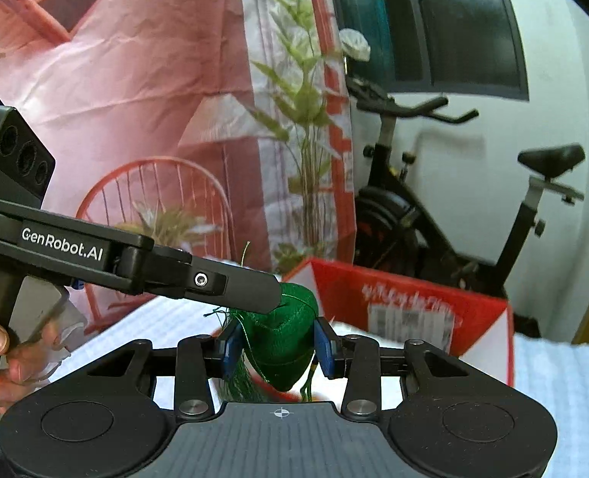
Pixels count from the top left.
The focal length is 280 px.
Query: The surface at (88, 300) closer than 20 centimetres to the lens?
Result: nope
Query: The surface at (388, 325) closer than 22 centimetres to the lens?
Result: nope
Query: The surface at (193, 212) closer than 100 centimetres to the lens?
Result: yep
Query: The surface at (253, 190) closer than 100 centimetres to the lens?
Result: yep
Query: The surface at (344, 477) closer than 8 centimetres to the lens?
Result: yep
